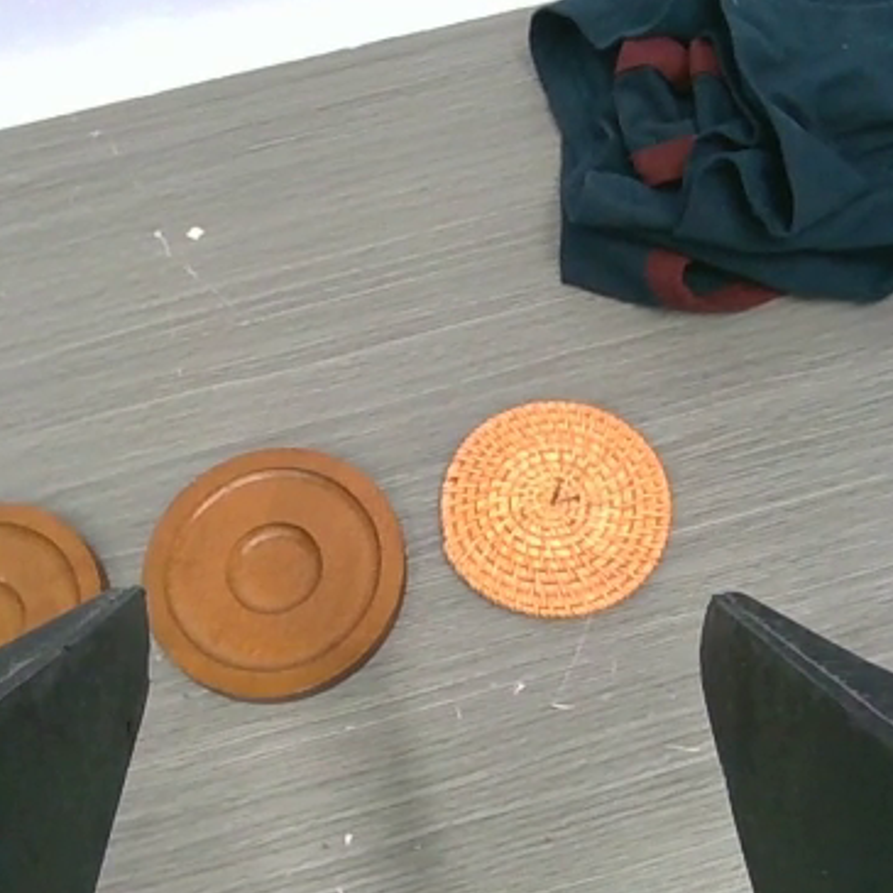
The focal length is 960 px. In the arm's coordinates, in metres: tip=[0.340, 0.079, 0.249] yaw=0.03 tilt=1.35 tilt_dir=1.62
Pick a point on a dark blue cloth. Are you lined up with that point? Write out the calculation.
Dark blue cloth: pixel (776, 125)
Where the gripper would land if lowered vertically: (484, 832)
Error right in the picture: about 0.129 m
Error up in the picture: about 0.264 m
Picture right, in the arm's axes = (cos(yaw), sin(yaw)) = (cos(0.03), sin(0.03)) = (1.000, 0.030)
Picture up, in the arm's axes = (-sin(yaw), cos(yaw)) = (-0.030, 1.000)
Move = error right * picture right + error up * picture up = 0.129 * (1.000, 0.030) + 0.264 * (-0.030, 1.000) = (0.121, 0.268) m
Goal = tip + move = (0.340, 0.079) + (0.121, 0.268) = (0.461, 0.347) m
Distance to move = sqrt(0.121^2 + 0.268^2) = 0.294 m
Lined up (within 0.02 m)? 0.294 >= 0.02, so no
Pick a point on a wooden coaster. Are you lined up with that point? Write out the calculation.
Wooden coaster: pixel (277, 559)
Where the gripper would land if lowered vertically: (484, 832)
Error right in the picture: about -0.084 m
Error up in the picture: about 0.109 m
Picture right, in the arm's axes = (cos(yaw), sin(yaw)) = (cos(0.03), sin(0.03)) = (1.000, 0.030)
Picture up, in the arm's axes = (-sin(yaw), cos(yaw)) = (-0.030, 1.000)
Move = error right * picture right + error up * picture up = -0.084 * (1.000, 0.030) + 0.109 * (-0.030, 1.000) = (-0.087, 0.106) m
Goal = tip + move = (0.340, 0.079) + (-0.087, 0.106) = (0.253, 0.185) m
Distance to move = sqrt((-0.087)^2 + 0.106^2) = 0.137 m
Lined up (within 0.02 m)? 0.137 >= 0.02, so no
